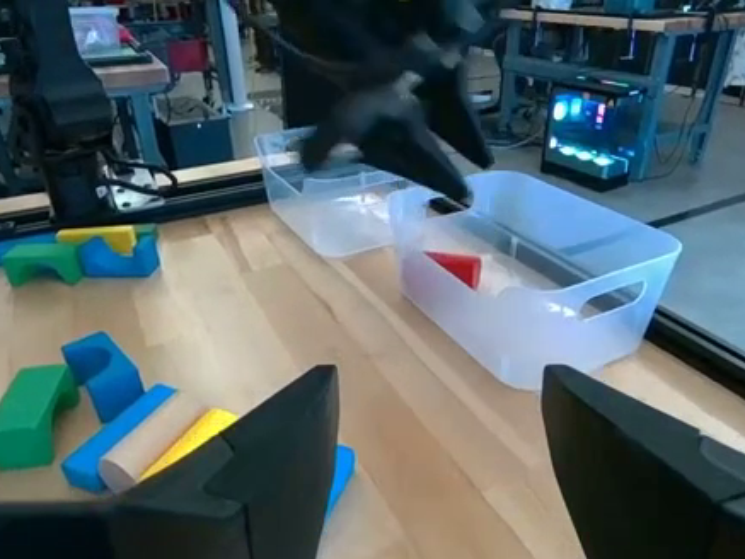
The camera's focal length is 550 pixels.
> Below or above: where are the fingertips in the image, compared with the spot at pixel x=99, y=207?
Below.
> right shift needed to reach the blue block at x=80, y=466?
No.
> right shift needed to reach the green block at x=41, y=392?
No.
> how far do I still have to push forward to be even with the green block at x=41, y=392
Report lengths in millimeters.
Approx. 198 millimeters.
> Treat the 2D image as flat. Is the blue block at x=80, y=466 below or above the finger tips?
Below.
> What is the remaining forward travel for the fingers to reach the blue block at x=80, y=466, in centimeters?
Approx. 15.1 centimeters.
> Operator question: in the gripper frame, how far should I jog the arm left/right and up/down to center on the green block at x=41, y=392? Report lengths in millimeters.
220 millimeters to the left, 111 millimeters down.
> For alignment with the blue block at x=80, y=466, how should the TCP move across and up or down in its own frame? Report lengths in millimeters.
175 millimeters to the left, 129 millimeters down.
